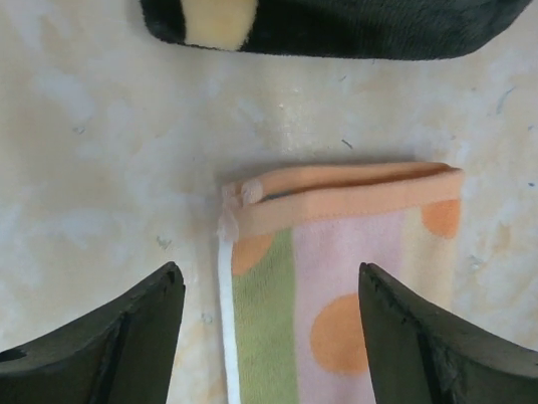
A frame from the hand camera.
gripper has to go right for the cloth at (396, 18)? Answer yes or no.
=> Yes
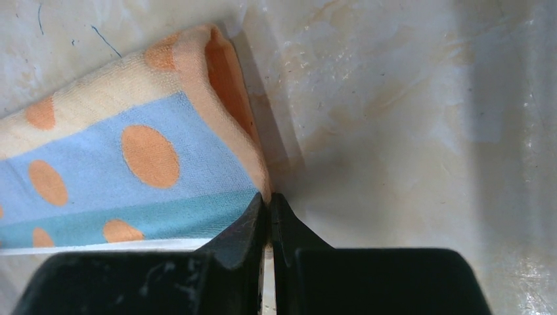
gripper has to go right for the cloth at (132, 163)? Answer yes or no.
=> No
